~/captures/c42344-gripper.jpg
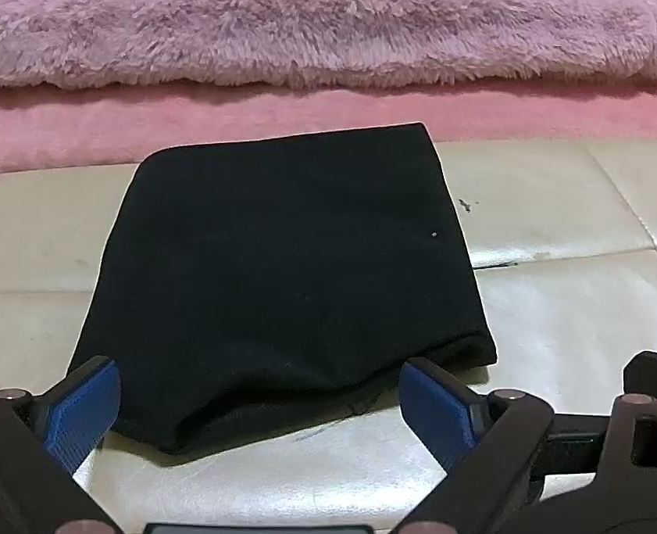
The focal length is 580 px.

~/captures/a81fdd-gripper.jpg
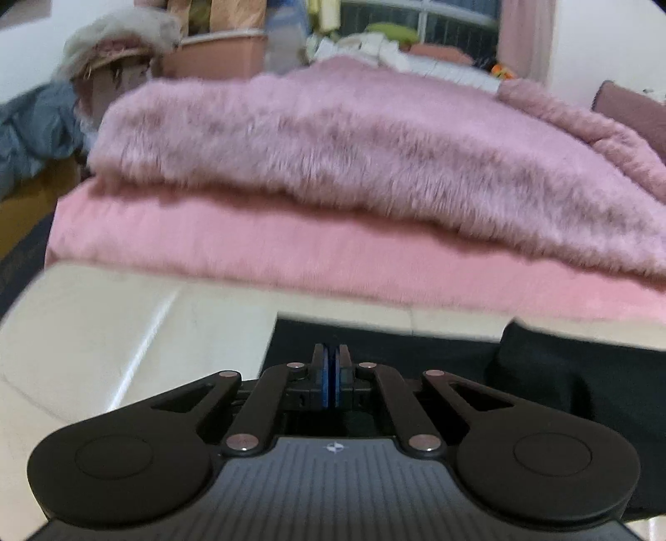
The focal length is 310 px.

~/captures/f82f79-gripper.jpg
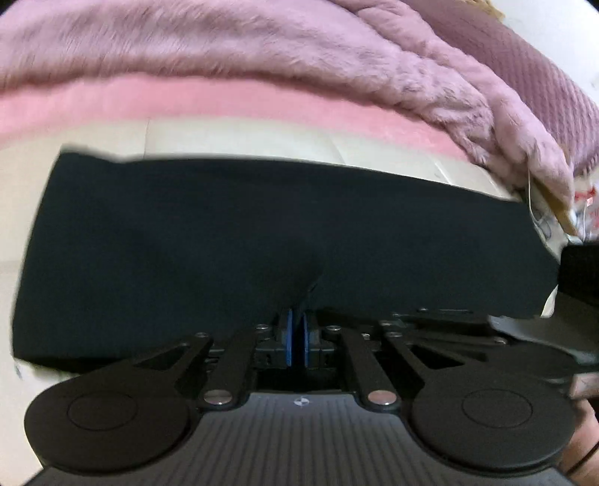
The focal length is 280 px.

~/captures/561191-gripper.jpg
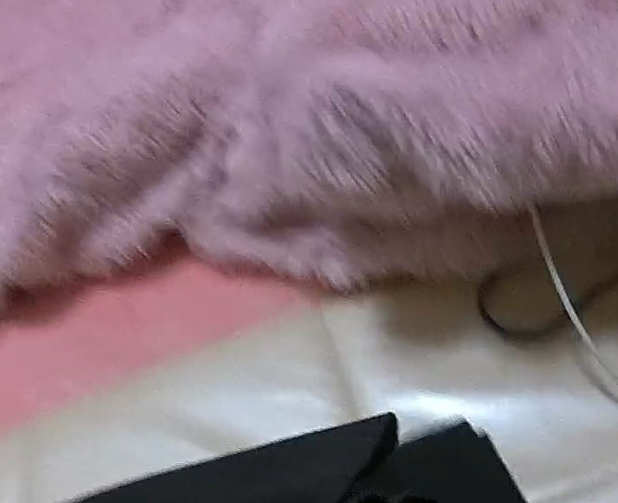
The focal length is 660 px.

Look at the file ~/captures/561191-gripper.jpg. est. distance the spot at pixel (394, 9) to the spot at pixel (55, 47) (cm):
54.0
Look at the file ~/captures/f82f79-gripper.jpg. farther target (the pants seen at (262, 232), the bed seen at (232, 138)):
bed
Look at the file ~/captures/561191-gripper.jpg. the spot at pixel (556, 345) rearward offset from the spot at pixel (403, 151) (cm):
5.1
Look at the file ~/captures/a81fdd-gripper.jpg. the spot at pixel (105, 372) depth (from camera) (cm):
17.7
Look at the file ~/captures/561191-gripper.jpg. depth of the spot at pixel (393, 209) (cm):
28.7
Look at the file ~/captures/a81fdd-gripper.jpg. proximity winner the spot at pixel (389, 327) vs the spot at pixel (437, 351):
spot at pixel (437, 351)
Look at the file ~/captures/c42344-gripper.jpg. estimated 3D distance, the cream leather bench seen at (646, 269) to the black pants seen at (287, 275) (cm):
27.1
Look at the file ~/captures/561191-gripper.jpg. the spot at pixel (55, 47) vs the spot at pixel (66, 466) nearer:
spot at pixel (66, 466)
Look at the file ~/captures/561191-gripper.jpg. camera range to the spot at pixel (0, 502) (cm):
33.4
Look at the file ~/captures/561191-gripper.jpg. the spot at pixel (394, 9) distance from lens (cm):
27.0
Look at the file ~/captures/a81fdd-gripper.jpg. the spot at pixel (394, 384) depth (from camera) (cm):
9.0
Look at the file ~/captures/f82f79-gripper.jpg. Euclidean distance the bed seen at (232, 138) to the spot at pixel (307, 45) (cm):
17.7
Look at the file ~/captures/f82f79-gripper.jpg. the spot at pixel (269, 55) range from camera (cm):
27.4
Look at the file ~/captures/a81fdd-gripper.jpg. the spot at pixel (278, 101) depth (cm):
25.5
